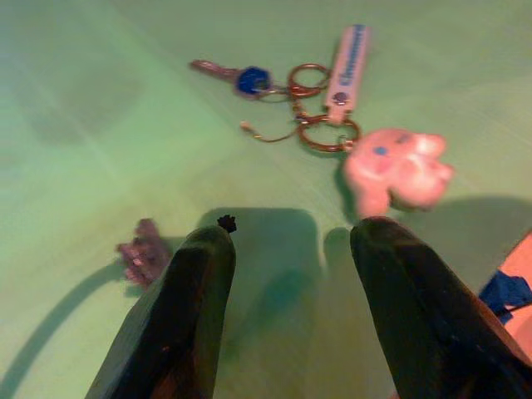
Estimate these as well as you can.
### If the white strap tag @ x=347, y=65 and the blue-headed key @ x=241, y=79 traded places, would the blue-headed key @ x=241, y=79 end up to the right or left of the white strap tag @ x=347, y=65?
right

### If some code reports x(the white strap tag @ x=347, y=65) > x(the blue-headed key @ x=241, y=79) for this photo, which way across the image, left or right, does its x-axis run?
right

